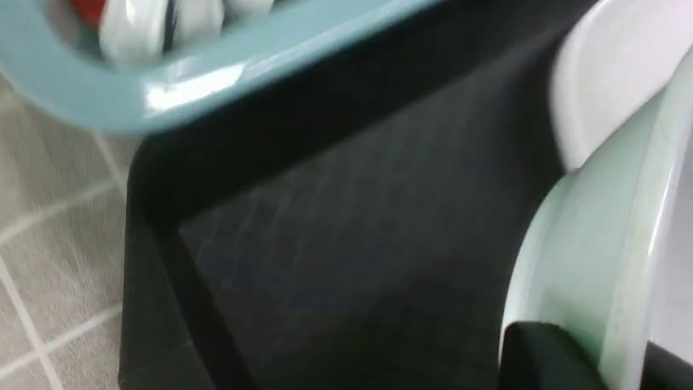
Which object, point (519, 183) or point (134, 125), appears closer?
point (134, 125)

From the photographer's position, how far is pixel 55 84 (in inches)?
6.59

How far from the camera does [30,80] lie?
167mm

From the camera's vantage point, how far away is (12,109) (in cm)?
24.7

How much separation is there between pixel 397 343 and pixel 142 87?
0.141m

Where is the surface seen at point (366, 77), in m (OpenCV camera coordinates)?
(0.007, -0.042, 0.273)

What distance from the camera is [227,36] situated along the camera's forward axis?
0.556ft

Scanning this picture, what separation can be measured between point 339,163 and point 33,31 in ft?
0.413

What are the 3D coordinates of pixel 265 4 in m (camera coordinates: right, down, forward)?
(-0.023, -0.054, 0.218)

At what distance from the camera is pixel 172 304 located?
0.236 meters

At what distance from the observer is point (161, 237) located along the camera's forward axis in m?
0.244

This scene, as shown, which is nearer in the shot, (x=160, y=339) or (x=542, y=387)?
(x=542, y=387)

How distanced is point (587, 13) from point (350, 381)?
15.5 cm

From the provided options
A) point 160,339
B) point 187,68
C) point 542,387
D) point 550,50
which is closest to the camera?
point 542,387

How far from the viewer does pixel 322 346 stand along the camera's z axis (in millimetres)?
265

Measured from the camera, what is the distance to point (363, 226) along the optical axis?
270 millimetres

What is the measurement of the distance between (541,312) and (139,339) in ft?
0.474

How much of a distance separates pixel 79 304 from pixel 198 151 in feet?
0.209

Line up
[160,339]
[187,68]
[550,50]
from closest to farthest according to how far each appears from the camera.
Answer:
1. [187,68]
2. [160,339]
3. [550,50]

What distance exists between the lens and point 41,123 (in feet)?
0.816

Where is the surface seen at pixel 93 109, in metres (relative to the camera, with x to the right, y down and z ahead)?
(-0.057, -0.019, 0.169)

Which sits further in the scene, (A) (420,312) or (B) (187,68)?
(A) (420,312)

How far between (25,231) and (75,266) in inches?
0.78
